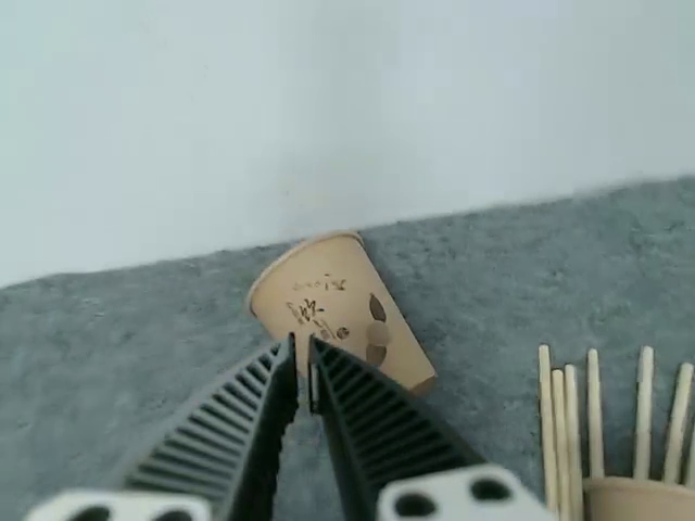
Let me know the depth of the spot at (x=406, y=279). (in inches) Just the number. 10.5
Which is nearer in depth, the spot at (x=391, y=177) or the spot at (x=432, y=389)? spot at (x=432, y=389)
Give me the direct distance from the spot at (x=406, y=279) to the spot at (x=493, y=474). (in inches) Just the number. 7.5
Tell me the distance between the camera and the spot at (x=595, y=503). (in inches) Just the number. 8.4
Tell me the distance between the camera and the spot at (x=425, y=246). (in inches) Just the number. 10.9
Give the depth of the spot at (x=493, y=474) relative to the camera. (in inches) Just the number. 3.0
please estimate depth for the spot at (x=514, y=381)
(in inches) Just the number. 9.6
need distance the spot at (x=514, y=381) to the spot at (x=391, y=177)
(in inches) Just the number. 5.2
